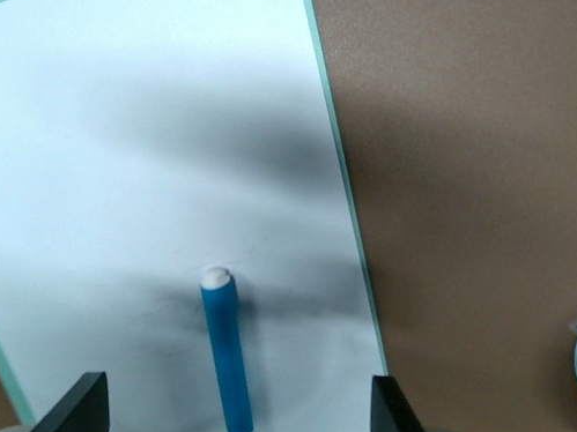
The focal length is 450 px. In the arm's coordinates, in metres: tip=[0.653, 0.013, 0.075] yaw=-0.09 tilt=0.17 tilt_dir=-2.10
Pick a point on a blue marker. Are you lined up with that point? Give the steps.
Blue marker: at (217, 282)
Spot straight below the gripper: (261, 299)
Offset right in the picture: about -0.021 m
Offset up in the picture: about 0.013 m
Picture right, in the arm's axes = (cos(yaw), sin(yaw)) = (cos(-0.09), sin(-0.09)) = (0.996, -0.090)
Picture up, in the arm's axes = (-sin(yaw), cos(yaw)) = (0.090, 0.996)
Move = offset right * picture right + offset up * picture up = -0.021 * (0.996, -0.090) + 0.013 * (0.090, 0.996) = (-0.020, 0.015) m
Target = tip + move = (0.653, 0.013) + (-0.020, 0.015) = (0.633, 0.028) m
Distance to move = sqrt((-0.020)^2 + 0.015^2) = 0.025 m
Lined up (within 0.02 m)? 0.025 >= 0.02, so no
